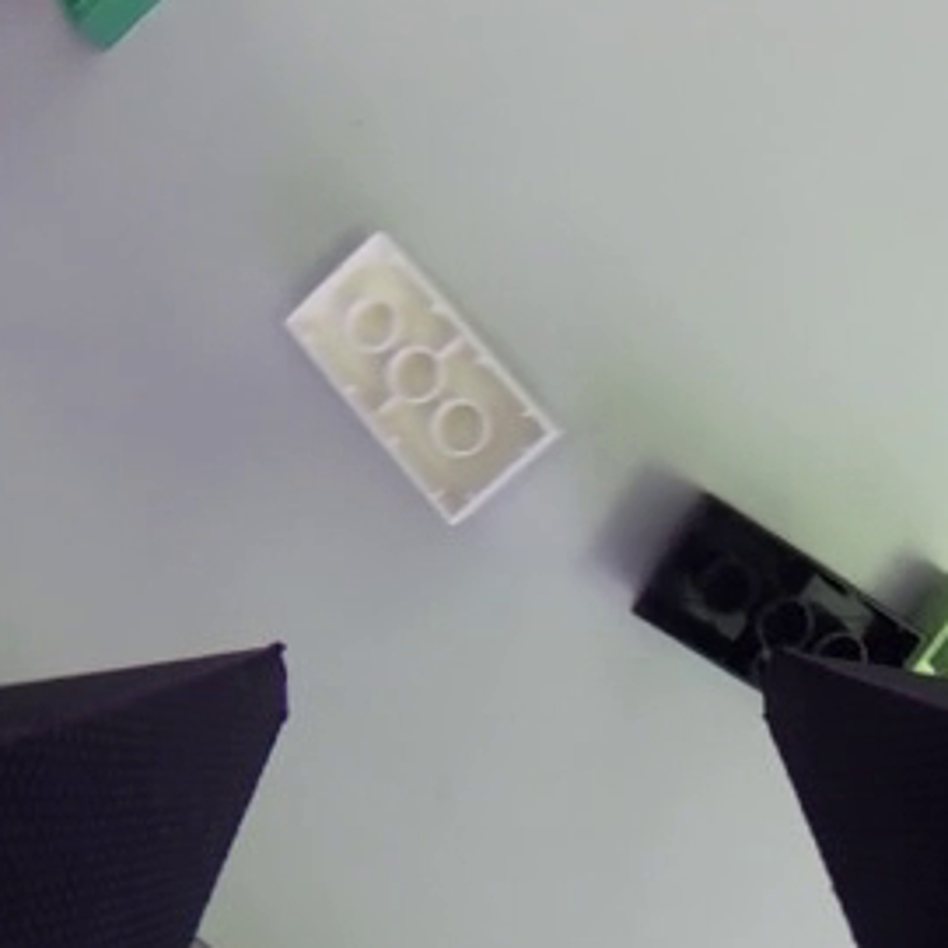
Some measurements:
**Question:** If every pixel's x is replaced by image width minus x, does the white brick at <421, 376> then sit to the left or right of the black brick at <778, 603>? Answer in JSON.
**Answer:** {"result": "right"}

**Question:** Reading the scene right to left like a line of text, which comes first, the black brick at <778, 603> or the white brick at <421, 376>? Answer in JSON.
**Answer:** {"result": "the black brick"}

